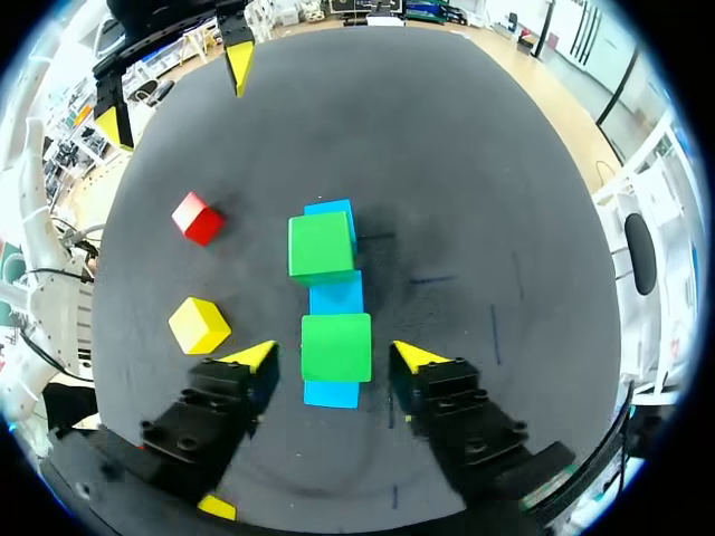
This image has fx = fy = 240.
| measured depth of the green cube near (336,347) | 9.5 centimeters |
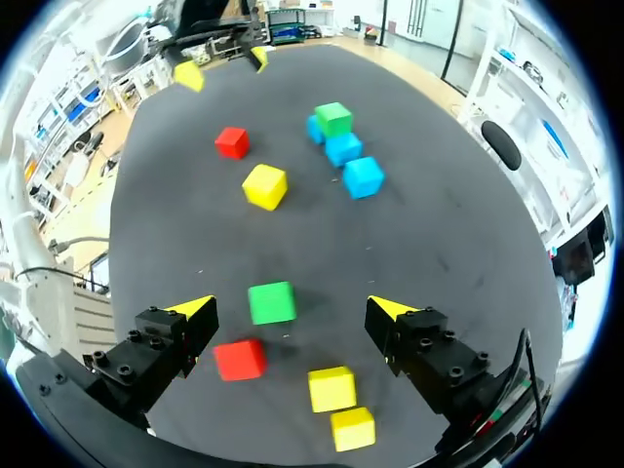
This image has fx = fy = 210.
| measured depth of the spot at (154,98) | 39.1 centimeters |
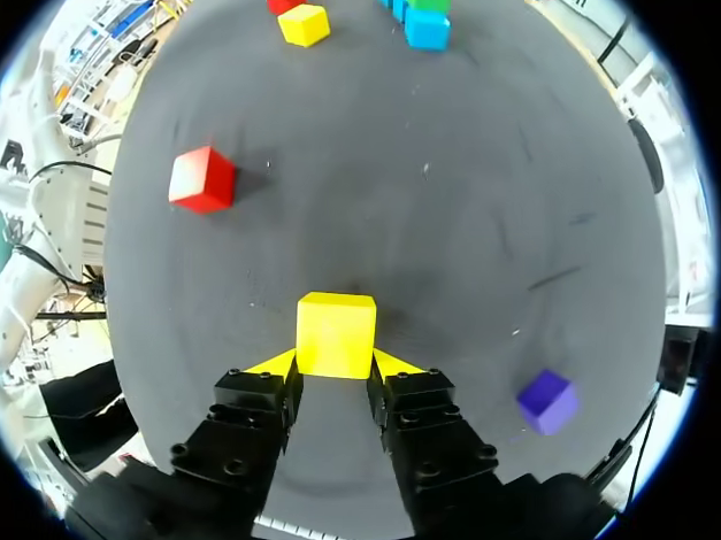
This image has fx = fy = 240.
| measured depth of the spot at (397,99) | 13.2 centimeters |
